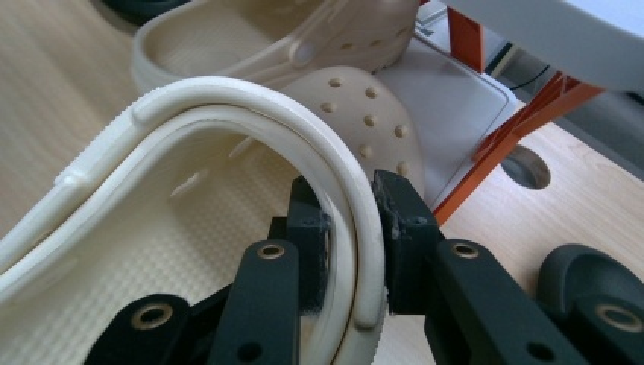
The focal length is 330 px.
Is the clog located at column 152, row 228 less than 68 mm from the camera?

no

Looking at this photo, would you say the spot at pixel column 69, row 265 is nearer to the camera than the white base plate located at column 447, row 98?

yes

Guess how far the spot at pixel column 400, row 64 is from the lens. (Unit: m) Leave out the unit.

0.33

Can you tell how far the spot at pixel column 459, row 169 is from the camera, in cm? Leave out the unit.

26

